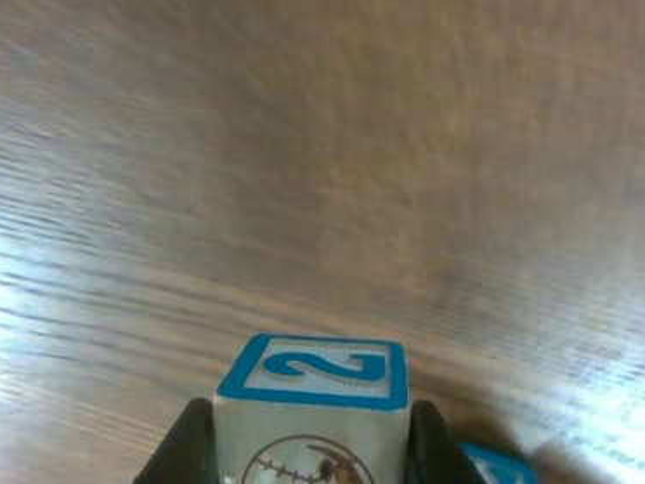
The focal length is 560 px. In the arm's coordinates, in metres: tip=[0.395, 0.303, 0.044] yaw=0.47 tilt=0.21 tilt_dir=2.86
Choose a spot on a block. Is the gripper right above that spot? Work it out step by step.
Block: at (309, 406)
Going straight down, the gripper lands at: (309, 432)
Offset right in the image ≈ 0.002 m
Offset up in the image ≈ 0.010 m
Image right, in the arm's axes = (cos(yaw), sin(yaw)) = (cos(0.47), sin(0.47)) = (0.892, 0.453)
Image up, in the arm's axes = (-sin(yaw), cos(yaw)) = (-0.453, 0.892)
Move = offset right × image right + offset up × image up = 0.002 × (0.892, 0.453) + 0.010 × (-0.453, 0.892) = (-0.003, 0.010) m
Goal = tip + move = (0.395, 0.303) + (-0.003, 0.010) = (0.392, 0.313) m
Distance to move = √((-0.003)² + 0.010²) = 0.010 m
Lined up (within 0.02 m)? 0.010 < 0.02, so yes
